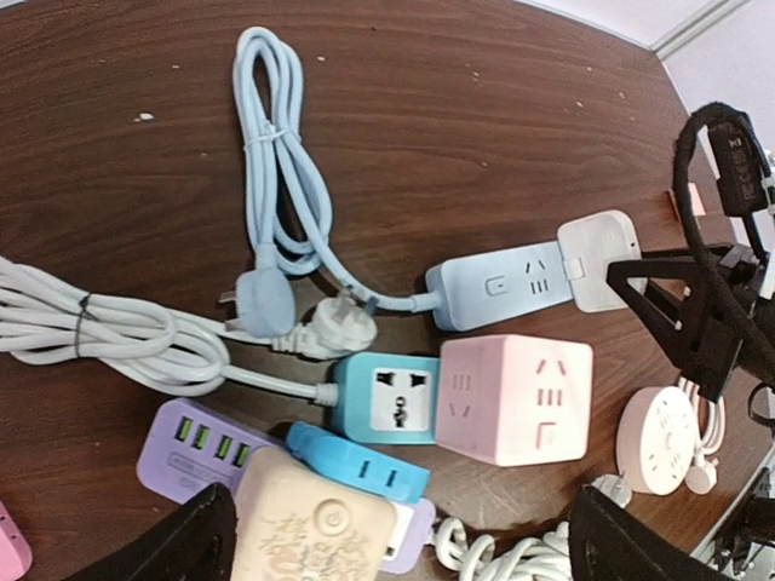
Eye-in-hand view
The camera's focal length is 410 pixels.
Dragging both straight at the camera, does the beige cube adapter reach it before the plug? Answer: Yes
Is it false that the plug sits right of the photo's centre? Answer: No
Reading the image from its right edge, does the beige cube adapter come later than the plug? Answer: Yes
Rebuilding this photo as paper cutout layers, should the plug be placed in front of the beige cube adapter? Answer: No
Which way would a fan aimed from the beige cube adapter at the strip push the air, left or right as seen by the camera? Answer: Right
